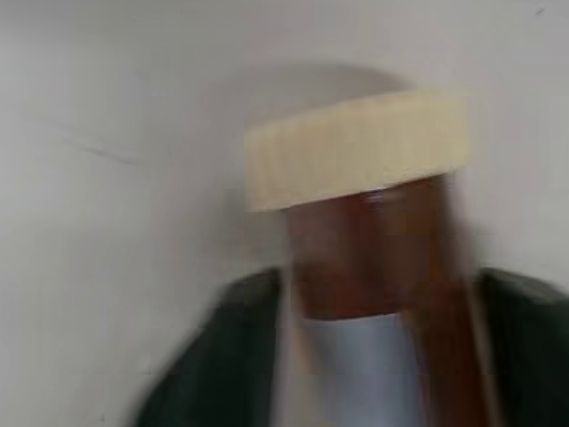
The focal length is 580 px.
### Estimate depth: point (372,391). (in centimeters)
9

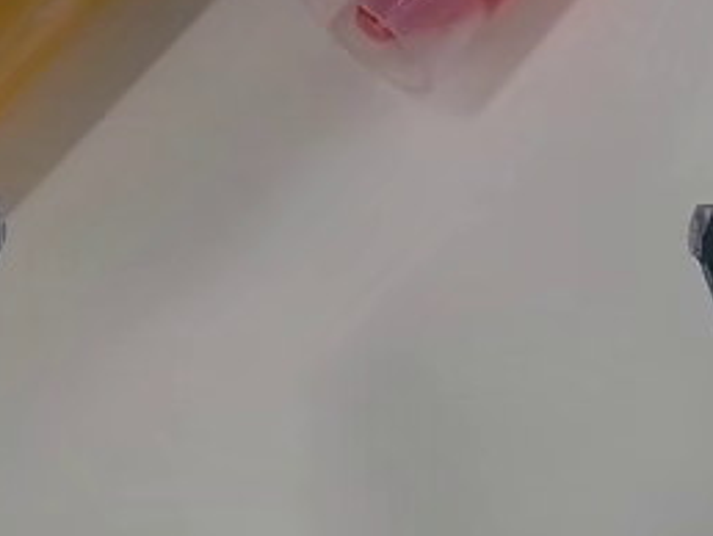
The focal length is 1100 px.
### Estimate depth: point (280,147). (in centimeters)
19

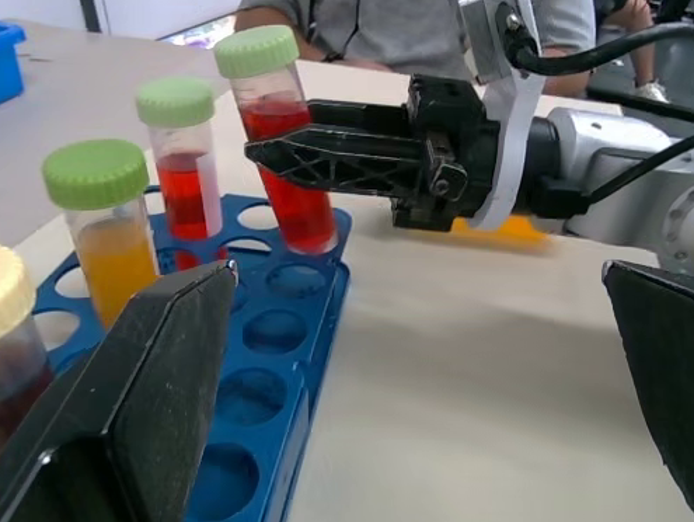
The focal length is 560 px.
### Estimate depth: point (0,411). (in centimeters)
16

